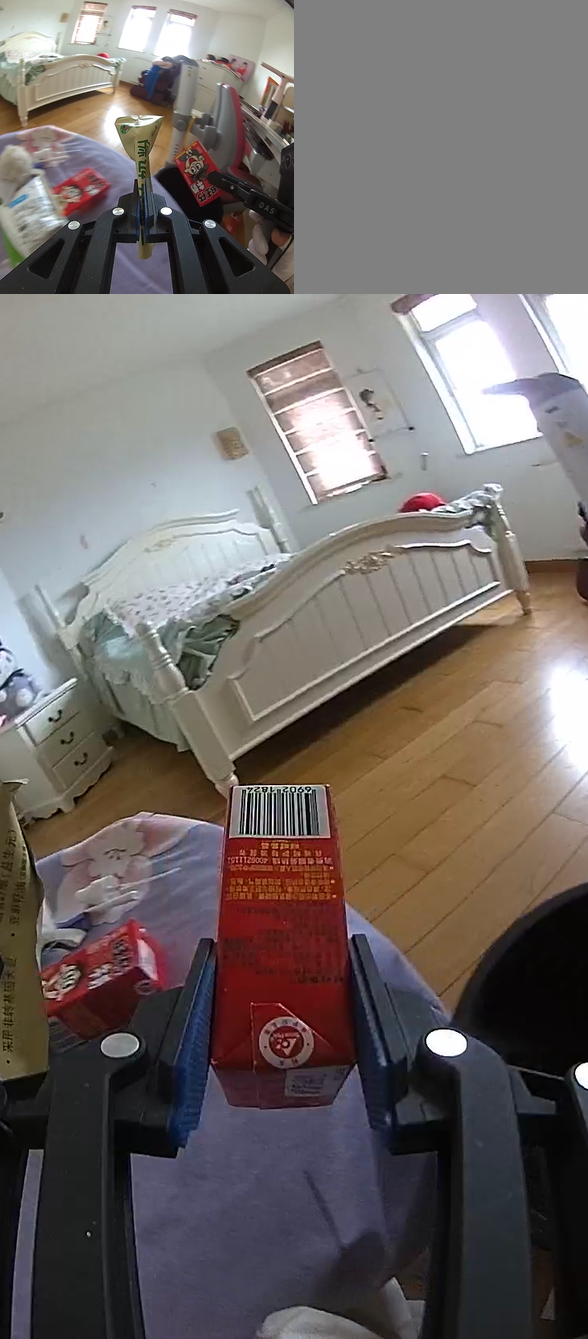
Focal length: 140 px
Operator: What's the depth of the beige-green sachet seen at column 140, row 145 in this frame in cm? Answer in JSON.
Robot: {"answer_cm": 11.2}
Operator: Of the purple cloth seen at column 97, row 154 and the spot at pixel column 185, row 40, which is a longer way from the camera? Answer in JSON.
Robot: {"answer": "spot at pixel column 185, row 40"}
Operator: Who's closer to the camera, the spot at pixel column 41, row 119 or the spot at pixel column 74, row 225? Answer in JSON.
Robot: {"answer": "spot at pixel column 74, row 225"}
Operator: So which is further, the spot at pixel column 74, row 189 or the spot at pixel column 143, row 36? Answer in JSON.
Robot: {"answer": "spot at pixel column 143, row 36"}
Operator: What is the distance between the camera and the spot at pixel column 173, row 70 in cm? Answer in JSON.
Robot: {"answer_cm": 220.3}
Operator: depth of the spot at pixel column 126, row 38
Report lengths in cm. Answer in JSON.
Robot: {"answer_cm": 276.9}
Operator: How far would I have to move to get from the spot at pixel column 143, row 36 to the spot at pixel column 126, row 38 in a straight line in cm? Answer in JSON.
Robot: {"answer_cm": 48.7}
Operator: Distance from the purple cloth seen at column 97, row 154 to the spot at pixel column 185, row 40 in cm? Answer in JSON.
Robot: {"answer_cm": 327.0}
